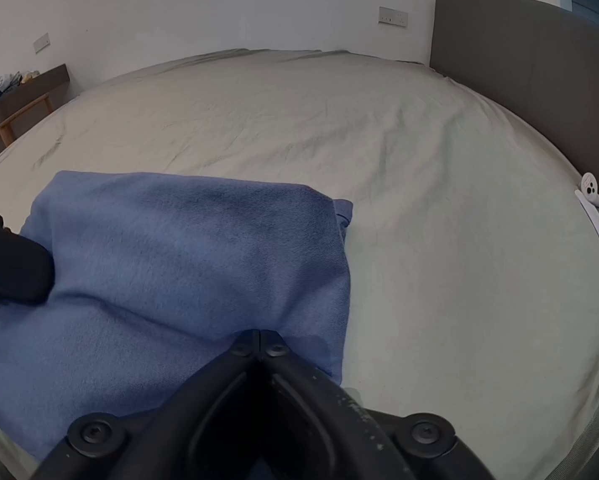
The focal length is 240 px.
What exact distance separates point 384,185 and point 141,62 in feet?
4.98

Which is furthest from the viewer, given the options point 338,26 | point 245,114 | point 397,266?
point 338,26

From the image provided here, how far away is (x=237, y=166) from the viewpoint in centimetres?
21.6

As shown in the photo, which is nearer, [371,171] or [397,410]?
[397,410]

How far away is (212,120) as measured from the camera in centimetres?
29.6

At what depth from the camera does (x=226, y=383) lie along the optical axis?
67mm

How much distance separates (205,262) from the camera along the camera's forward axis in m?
0.11

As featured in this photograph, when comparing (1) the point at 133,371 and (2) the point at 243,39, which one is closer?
(1) the point at 133,371

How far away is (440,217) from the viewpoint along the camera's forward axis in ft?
0.60

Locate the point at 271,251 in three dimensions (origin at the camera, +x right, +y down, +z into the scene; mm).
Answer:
(-14, 6, 116)

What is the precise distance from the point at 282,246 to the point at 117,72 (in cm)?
164.2

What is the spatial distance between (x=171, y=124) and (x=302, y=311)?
0.33m

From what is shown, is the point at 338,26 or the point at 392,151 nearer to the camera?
the point at 392,151

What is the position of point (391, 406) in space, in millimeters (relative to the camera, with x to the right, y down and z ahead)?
(52, 89, 104)

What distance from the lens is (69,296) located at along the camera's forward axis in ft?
0.31

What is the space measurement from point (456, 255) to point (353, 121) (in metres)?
0.23

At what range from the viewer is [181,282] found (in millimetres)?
103

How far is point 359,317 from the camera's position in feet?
0.44

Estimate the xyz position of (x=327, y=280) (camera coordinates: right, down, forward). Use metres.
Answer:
(0.015, 0.021, 0.123)

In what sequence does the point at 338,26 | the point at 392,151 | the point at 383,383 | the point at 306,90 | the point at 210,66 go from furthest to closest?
the point at 338,26 > the point at 210,66 > the point at 306,90 > the point at 392,151 > the point at 383,383

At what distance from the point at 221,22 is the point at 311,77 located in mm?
902

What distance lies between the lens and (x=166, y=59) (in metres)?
0.92

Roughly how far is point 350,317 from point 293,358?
0.06 m
